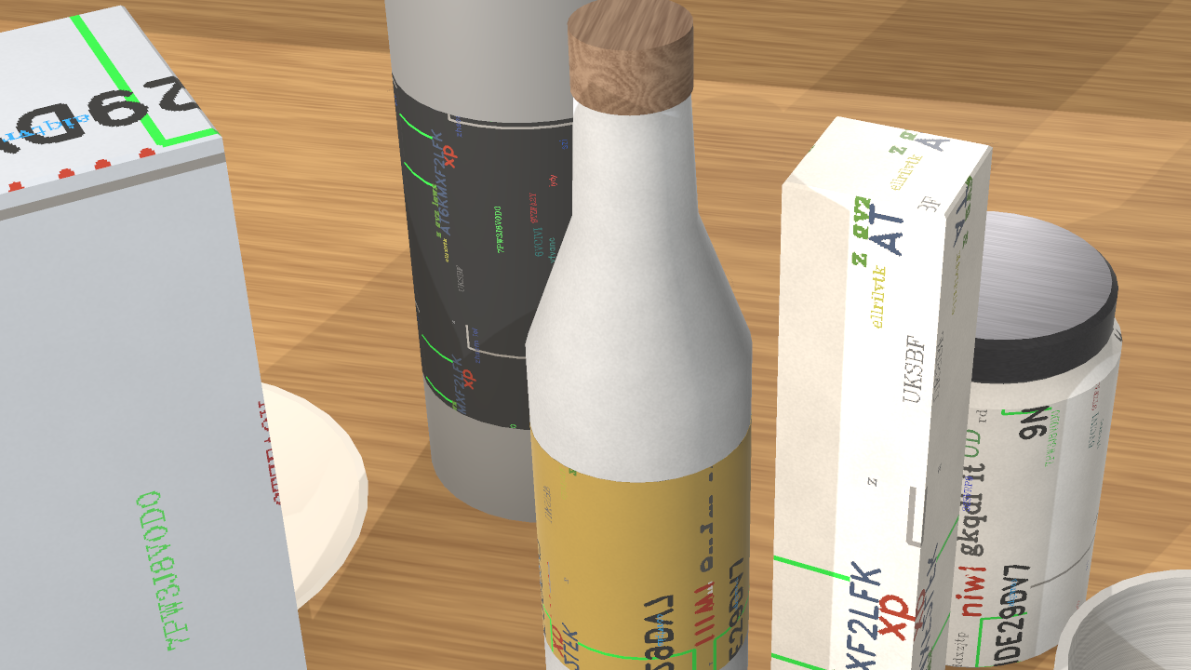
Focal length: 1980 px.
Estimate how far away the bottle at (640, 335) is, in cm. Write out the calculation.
True size ≈ 5.8 cm
Edges: (528, 335), (750, 335)
Size in pixels = 750 - 528 = 222 px
Depth = focal length · true size / size in pixels = 1980 · 5.8 / 222 = 51.7 cm
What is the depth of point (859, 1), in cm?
101.0
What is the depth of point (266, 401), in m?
0.705
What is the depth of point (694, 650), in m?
0.550
